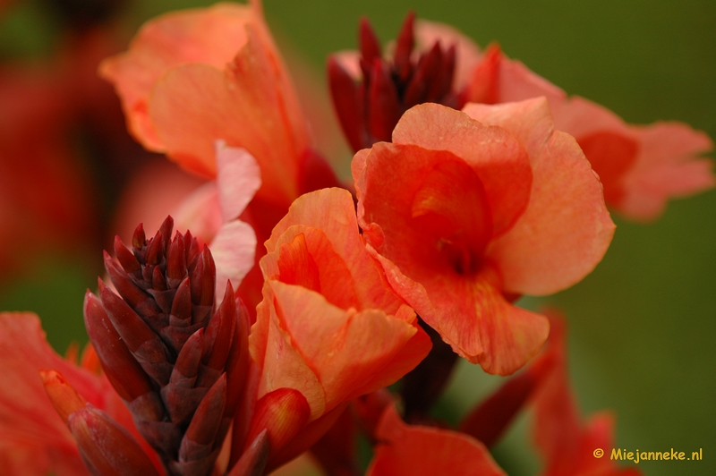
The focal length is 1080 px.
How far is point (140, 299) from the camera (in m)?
0.292
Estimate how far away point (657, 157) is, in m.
0.395
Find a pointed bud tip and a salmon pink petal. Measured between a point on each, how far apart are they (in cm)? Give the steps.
Pointed bud tip: at (61, 394), depth ≈ 31.4 cm
Salmon pink petal: at (551, 206), depth ≈ 30.8 cm
Difference across the image ≈ 15.1 cm
Depth difference = 31.4 - 30.8 = 0.6 cm
Distance = √(difference across the image² + depth difference²) = √(15.1² + 0.6²) = 15.1 cm
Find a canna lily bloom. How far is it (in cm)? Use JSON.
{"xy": [327, 318], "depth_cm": 27.5}
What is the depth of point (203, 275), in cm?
29.1
